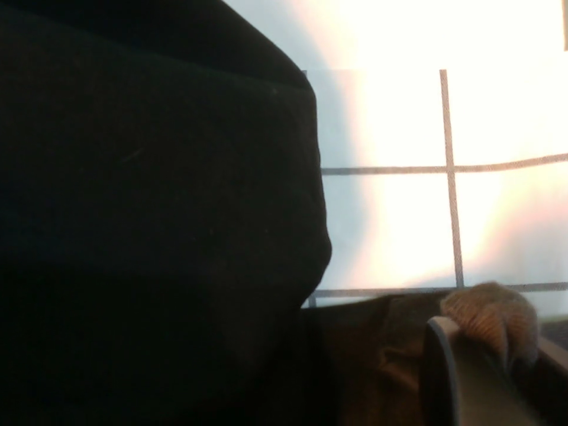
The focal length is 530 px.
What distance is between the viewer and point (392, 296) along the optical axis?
0.163 m

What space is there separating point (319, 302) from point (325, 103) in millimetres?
65

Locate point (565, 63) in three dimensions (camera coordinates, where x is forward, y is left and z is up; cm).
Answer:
(18.2, -9.4, 5.0)

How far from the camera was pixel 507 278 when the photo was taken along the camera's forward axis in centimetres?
17.0

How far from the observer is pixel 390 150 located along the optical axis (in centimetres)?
17.5

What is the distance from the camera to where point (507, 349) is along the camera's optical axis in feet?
0.333

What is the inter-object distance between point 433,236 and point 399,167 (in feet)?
0.082

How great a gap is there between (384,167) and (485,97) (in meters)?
0.042

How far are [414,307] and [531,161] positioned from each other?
64 mm

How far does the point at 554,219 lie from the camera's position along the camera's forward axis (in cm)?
17.3

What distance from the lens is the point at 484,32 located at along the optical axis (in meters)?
0.183

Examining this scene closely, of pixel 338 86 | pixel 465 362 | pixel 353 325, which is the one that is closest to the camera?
pixel 465 362

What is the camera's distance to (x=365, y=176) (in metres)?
0.173

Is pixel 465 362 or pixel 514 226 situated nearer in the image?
pixel 465 362

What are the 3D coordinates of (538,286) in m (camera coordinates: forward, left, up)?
(0.170, -0.080, -0.023)

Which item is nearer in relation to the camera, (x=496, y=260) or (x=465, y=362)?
(x=465, y=362)

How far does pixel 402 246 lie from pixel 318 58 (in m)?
0.068

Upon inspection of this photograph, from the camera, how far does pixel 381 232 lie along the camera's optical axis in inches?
6.70

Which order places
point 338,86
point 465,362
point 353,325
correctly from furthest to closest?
point 338,86 → point 353,325 → point 465,362

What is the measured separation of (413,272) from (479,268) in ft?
0.069

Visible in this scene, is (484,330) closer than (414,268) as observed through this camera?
Yes

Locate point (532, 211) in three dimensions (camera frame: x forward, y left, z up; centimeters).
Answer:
(17.3, -8.0, 0.0)

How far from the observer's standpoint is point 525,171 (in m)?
0.175
